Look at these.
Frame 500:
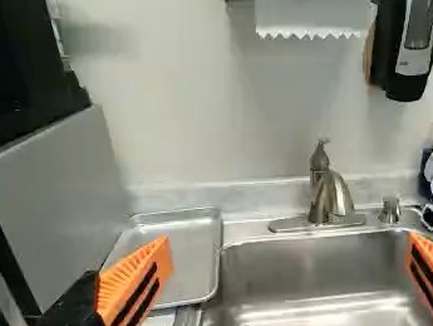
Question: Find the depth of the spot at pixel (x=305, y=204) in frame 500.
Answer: Along the camera's viewing axis, the spot at pixel (x=305, y=204) in frame 500 is 80.6 centimetres out.

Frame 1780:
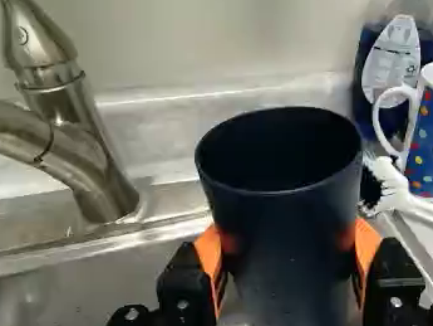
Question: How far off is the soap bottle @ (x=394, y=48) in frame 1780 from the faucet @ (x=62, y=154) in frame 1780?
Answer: The soap bottle @ (x=394, y=48) in frame 1780 lies at a distance from the faucet @ (x=62, y=154) in frame 1780 of about 33.3 centimetres.

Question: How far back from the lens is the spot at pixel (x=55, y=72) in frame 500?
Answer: The spot at pixel (x=55, y=72) in frame 500 lies at roughly 60.4 centimetres from the camera.

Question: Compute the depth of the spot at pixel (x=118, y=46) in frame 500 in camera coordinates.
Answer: The distance between the camera and the spot at pixel (x=118, y=46) in frame 500 comes out to 72.5 centimetres.

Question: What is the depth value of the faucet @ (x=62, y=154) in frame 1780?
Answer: From where the picture was taken, the faucet @ (x=62, y=154) in frame 1780 is about 25.6 centimetres away.

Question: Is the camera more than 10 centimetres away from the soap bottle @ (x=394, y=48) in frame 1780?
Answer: Yes

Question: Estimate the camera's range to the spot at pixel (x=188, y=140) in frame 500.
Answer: The distance from the camera to the spot at pixel (x=188, y=140) in frame 500 is 79.8 centimetres.

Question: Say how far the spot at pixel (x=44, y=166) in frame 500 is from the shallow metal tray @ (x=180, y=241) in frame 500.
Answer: The Euclidean distance from the spot at pixel (x=44, y=166) in frame 500 to the shallow metal tray @ (x=180, y=241) in frame 500 measures 34.1 centimetres.

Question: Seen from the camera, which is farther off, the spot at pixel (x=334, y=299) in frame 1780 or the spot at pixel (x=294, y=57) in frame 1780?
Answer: For the spot at pixel (x=334, y=299) in frame 1780 versus the spot at pixel (x=294, y=57) in frame 1780, the deeper object is the spot at pixel (x=294, y=57) in frame 1780.

